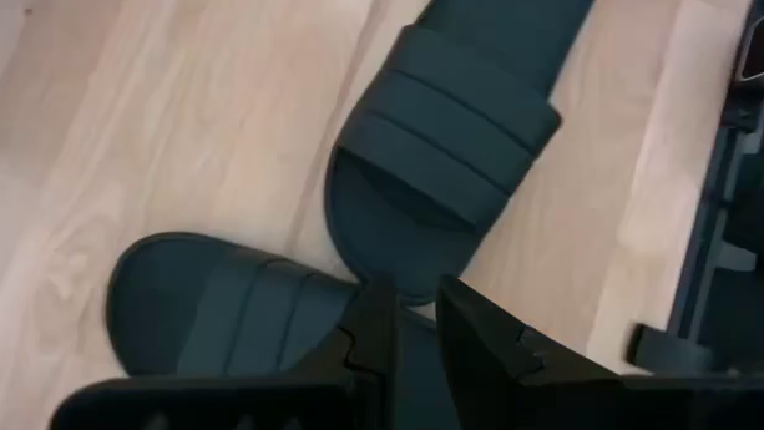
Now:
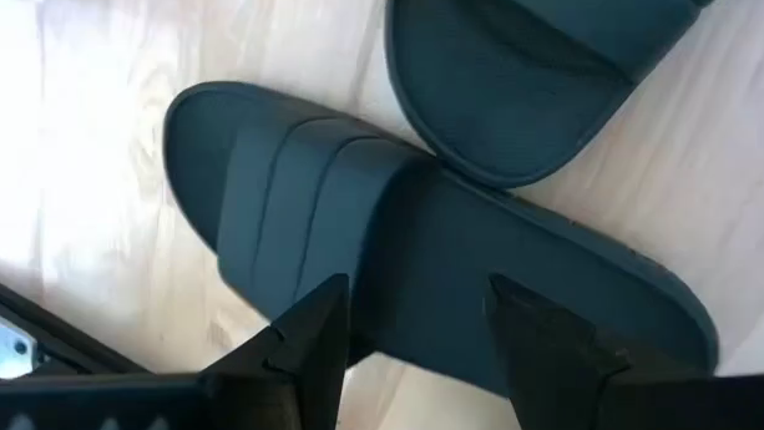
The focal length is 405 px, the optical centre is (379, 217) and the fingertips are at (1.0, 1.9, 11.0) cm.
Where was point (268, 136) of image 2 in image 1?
[239, 274]
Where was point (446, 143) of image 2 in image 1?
[371, 274]
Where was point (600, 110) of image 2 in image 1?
[465, 253]
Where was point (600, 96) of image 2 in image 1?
[463, 246]
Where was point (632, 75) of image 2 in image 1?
[480, 231]
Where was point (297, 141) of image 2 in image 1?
[268, 276]
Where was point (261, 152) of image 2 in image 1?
[233, 287]
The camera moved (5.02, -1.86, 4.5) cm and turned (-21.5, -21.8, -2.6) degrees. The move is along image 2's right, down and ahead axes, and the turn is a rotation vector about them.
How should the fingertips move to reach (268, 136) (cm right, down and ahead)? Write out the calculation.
Same point in image 1: (239, 274)
Lens distortion: small
Without the rotation = (239, 274) rotated by (21.5, 21.8, 2.6) degrees = (400, 116)
Disparity in x = 400 - 268 = 132 px
Pixels from centre = 400 - 379 = 21 px
Depth = (focal length * move right - pixels from centre * move ahead) / disparity = (405 * 5.02 - 21 * 4.5) / 132 = (2033.1 - 94.5) / 132 = 1938.6 / 132 = 14.7 cm
Right of the camera = (x - centre x) * depth / focal length = (268 - 379) * 14.7 / 405 = -4.0 cm
Down from the camera = (y - centre y) * depth / focal length = (136 - 217) * 14.7 / 405 = -2.9 cm
From the fingertips = (right, down, depth) - fingertips = (-4.0, -2.9, 14.7) - (1.0, 1.9, 11.0) = (-5.0, -4.8, 3.7) cm
Between the fingers? no
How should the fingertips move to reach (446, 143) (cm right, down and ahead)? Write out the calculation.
Same point in image 1: (371, 274)
Lens distortion: small
Without the rotation = (371, 274) rotated by (21.5, 21.8, 2.6) degrees = (536, 120)
Disparity in x = 536 - 446 = 90 px
Pixels from centre = 536 - 379 = 157 px
Depth = (focal length * move right - pixels from centre * move ahead) / disparity = (405 * 5.02 - 157 * 4.5) / 90 = (2033.1 - 706.5) / 90 = 1326.6 / 90 = 14.7 cm
Right of the camera = (x - centre x) * depth / focal length = (446 - 379) * 14.7 / 405 = 2.4 cm
Down from the camera = (y - centre y) * depth / focal length = (143 - 217) * 14.7 / 405 = -2.7 cm
From the fingertips = (right, down, depth) - fingertips = (2.4, -2.7, 14.7) - (1.0, 1.9, 11.0) = (1.4, -4.6, 3.7) cm
Between the fingers? no
